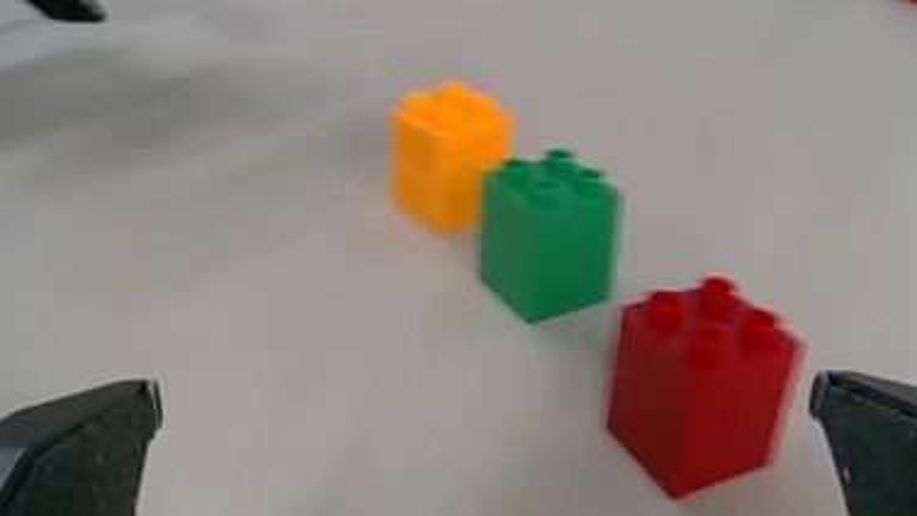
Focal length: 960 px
Q: Measuring distance in pixels from the image's bottom edge, which of the orange-yellow cube seen at (453, 130) or the red cube seen at (701, 361) is closer?
A: the red cube
Q: If the gripper drifted off the red cube seen at (701, 361) and ended up over the orange-yellow cube seen at (453, 130), which way did it drift, left or right?
A: left
Q: Going left to right through the image, is the red cube seen at (701, 361) the first of the red cube seen at (701, 361) and the orange-yellow cube seen at (453, 130) you would count?
A: no
Q: Treating the picture as a map oriented with south at the top, which is further south: the red cube seen at (701, 361) or the green cube seen at (550, 210)?
A: the green cube
